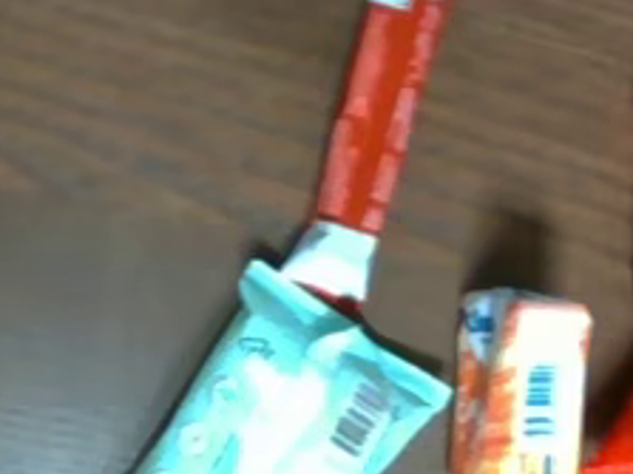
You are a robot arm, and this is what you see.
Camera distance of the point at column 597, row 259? 35.6 centimeters
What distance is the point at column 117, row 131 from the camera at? 33.6 centimeters
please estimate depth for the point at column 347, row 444 32.3 centimeters
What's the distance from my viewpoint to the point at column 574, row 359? 30.4 centimeters
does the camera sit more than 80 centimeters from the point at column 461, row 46 no
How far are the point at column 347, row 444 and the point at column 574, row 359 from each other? 8.2 centimeters
